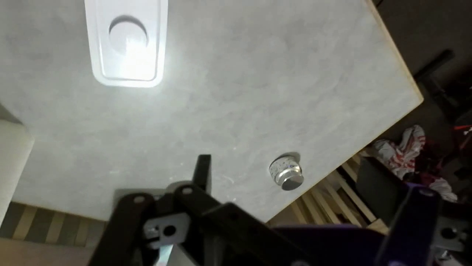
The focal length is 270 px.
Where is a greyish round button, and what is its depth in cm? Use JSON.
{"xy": [284, 168], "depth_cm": 70.4}
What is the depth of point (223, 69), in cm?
49.8
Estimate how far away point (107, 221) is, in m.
0.71
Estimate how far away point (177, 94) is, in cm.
50.8
